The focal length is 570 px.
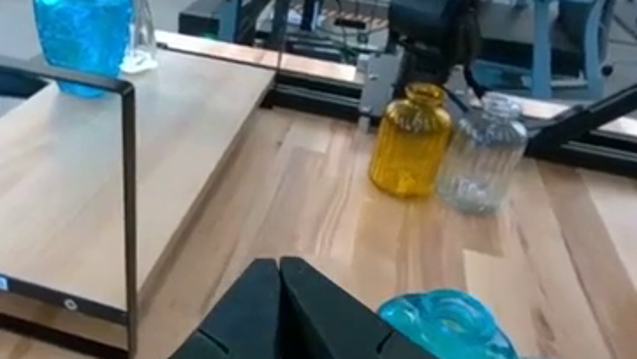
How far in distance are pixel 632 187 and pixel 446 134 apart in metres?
0.243

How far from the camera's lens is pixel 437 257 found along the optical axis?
481 millimetres

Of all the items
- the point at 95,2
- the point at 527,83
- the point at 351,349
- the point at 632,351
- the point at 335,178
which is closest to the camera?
the point at 351,349

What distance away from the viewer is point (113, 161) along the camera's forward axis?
43.7cm

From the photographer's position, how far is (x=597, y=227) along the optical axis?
0.562 metres

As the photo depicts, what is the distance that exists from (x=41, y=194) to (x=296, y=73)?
403 millimetres

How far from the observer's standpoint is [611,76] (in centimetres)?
362.6

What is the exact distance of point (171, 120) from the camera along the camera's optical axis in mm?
513

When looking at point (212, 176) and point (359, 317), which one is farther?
point (212, 176)

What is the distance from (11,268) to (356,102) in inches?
17.67

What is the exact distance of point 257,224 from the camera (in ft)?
1.555

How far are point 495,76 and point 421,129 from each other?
1655 millimetres

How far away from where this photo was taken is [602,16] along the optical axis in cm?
196.8

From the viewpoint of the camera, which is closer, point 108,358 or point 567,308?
point 108,358

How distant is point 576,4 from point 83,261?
199.0cm

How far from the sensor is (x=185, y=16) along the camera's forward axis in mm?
2102

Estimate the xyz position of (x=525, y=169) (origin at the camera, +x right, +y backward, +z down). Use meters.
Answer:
(0.214, -0.640, -0.010)

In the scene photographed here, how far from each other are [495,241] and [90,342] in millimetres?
343

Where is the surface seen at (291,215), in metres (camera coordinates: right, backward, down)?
(-0.025, -0.493, 0.031)

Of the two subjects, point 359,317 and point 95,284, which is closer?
point 359,317

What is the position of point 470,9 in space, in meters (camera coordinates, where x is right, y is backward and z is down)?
(0.149, -0.602, -0.170)

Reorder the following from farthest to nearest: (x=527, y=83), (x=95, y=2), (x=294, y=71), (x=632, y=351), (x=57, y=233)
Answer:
(x=527, y=83) > (x=294, y=71) > (x=95, y=2) > (x=632, y=351) > (x=57, y=233)

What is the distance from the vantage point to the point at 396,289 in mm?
437
